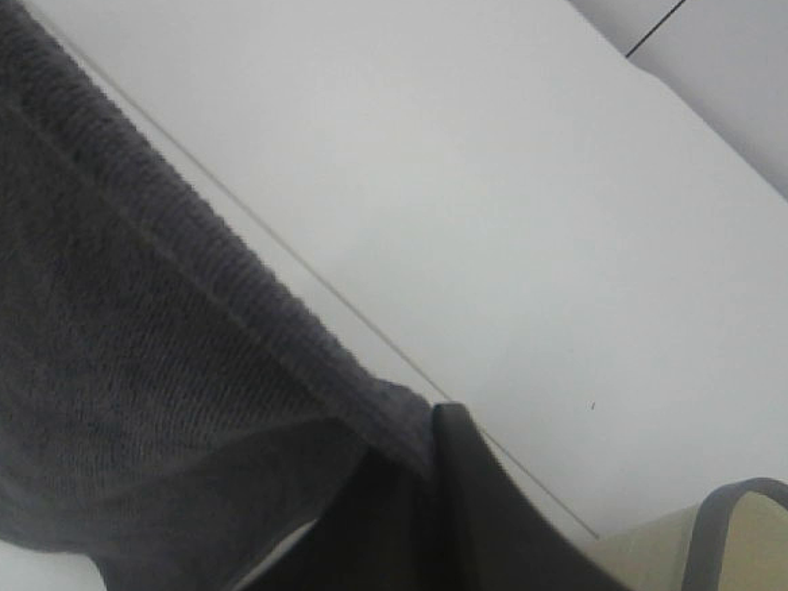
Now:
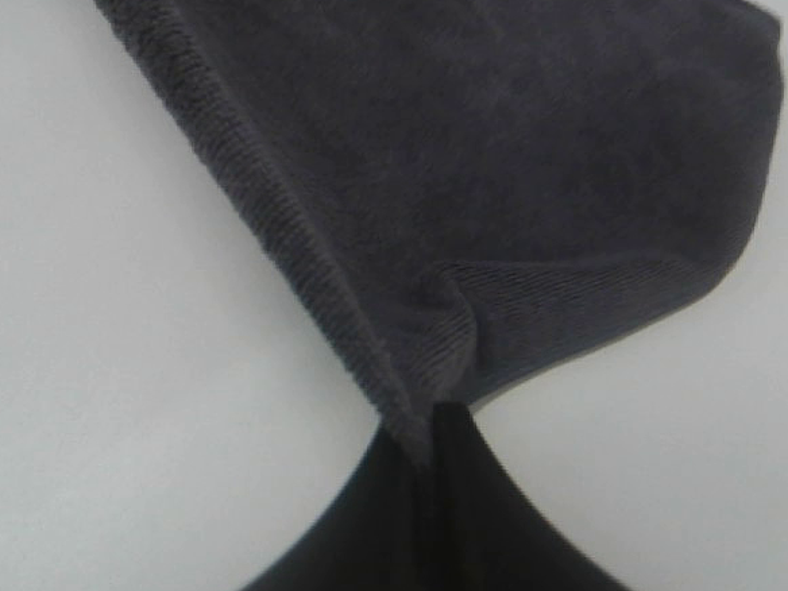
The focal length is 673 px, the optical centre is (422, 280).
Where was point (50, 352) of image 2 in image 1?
out of view
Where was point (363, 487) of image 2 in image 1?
on the gripper
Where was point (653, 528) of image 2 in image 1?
out of view
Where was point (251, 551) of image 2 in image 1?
out of view
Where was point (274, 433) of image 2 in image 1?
out of view
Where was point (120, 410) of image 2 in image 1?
out of view
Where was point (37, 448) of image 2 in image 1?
out of view
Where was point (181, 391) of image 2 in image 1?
out of view
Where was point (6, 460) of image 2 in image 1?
out of view
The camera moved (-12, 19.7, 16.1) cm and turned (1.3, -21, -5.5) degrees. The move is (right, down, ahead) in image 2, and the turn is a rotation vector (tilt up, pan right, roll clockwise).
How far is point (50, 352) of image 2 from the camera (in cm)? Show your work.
Match in image 1: out of view, so can't triangulate
Depth by eye ≈ 17.5 cm
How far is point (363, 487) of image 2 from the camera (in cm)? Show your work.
Match in image 1: it moves with the camera, so can't triangulate
Depth by eye ≈ 8.8 cm
